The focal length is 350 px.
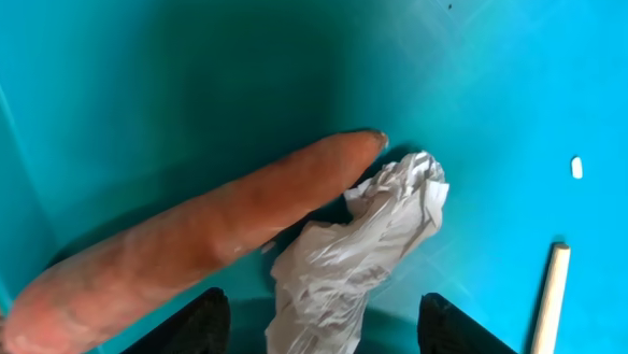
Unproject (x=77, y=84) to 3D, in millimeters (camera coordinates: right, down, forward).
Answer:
(-65, -25, 98)

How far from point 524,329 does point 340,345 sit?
77 mm

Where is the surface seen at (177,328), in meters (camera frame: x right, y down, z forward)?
(-0.027, 0.030, 0.069)

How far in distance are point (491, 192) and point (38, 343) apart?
141mm

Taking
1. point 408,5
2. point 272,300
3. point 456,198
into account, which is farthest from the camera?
point 272,300

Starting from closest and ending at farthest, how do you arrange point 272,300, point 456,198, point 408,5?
point 408,5 < point 456,198 < point 272,300

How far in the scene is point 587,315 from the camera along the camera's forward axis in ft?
0.399

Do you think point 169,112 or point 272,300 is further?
point 272,300

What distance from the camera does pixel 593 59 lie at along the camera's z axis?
86 mm

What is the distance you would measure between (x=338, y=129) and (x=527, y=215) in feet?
0.214

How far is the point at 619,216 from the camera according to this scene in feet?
0.341

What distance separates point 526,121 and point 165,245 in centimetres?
10.4

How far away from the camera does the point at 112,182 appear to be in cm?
11.0

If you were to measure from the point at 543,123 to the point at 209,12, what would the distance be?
3.66 inches

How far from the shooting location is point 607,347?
127 millimetres

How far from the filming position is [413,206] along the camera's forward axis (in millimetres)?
93

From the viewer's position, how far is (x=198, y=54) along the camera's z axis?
9.3cm

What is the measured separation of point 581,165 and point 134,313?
136 mm

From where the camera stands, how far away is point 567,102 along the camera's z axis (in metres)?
0.091

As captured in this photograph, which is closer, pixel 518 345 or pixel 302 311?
pixel 302 311

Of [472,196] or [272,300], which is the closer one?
[472,196]

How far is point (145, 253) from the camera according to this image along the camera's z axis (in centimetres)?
9.5

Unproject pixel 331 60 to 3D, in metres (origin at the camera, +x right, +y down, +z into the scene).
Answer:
(0.005, -0.030, 0.091)
